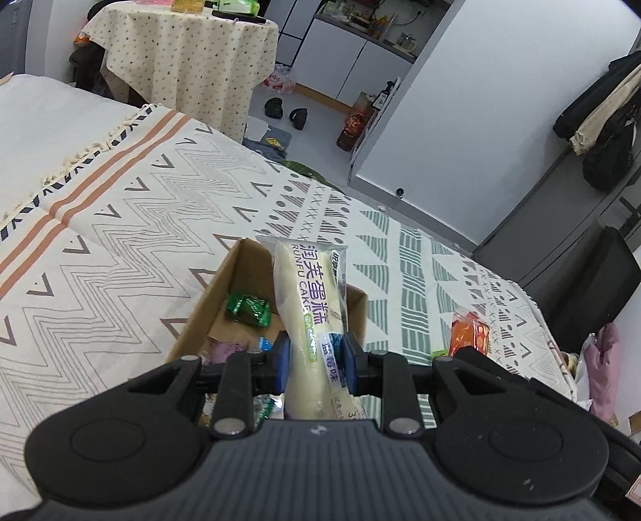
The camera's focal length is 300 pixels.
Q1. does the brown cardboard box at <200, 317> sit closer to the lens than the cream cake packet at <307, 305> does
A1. no

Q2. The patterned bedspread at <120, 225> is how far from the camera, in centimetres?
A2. 35.8 cm

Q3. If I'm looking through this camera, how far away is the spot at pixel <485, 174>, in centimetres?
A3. 136.3 cm

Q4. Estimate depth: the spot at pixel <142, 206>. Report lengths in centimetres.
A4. 39.9 cm

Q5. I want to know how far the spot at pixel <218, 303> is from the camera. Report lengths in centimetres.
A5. 31.6 cm

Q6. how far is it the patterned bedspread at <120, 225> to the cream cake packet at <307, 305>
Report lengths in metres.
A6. 0.361 m

